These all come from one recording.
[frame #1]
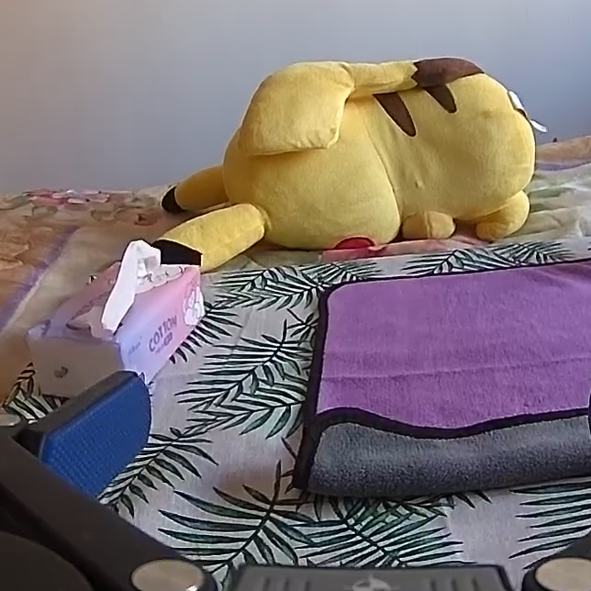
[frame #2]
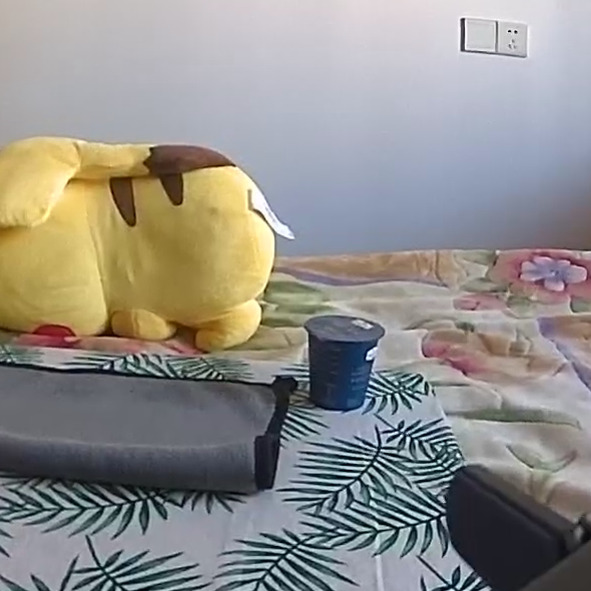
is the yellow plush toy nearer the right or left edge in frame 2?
left
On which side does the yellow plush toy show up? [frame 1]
right
